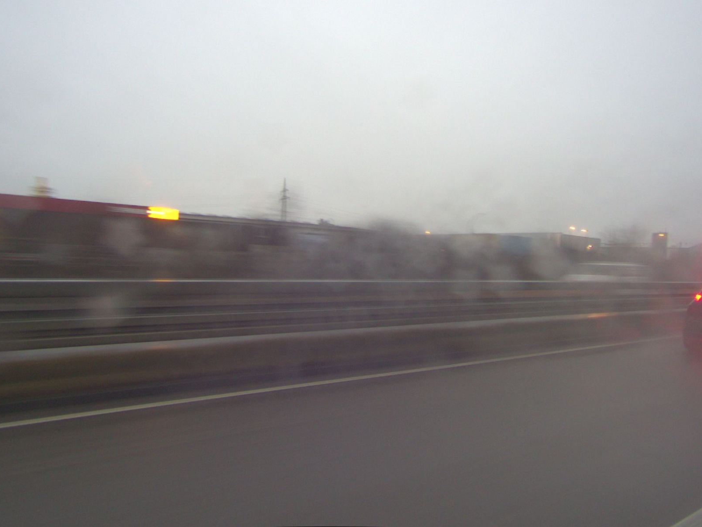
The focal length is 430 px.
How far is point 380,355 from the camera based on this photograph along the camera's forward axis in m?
6.74

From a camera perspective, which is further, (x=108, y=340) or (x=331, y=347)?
(x=331, y=347)

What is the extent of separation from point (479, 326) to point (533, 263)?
26370mm

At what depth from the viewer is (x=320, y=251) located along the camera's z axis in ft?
78.1

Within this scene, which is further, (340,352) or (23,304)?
(340,352)

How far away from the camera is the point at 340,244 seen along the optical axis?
24.2m

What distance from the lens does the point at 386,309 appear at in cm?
725

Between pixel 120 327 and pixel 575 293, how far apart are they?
10227mm

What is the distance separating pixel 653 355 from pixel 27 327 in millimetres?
9211

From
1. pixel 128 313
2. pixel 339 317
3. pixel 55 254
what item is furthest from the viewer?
pixel 55 254

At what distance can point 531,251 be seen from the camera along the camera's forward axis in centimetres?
3385

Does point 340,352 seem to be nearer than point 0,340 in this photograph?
No

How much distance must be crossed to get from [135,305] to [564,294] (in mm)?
10136

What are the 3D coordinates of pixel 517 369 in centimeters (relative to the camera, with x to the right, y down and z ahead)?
(241, 148, 639)

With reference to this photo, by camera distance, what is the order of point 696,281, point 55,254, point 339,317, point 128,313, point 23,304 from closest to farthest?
point 23,304
point 128,313
point 339,317
point 696,281
point 55,254

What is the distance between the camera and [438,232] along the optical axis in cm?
2999

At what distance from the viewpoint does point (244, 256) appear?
21.1 m

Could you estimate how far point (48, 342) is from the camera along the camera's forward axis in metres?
4.66

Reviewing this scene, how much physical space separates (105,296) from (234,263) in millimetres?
18174

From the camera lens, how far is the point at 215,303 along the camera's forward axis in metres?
6.41

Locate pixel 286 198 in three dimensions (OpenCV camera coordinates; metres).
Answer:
(-3.77, -3.62, 25.07)

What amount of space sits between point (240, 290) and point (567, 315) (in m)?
9.08

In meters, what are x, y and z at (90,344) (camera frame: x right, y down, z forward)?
(-3.09, 0.92, 4.97)
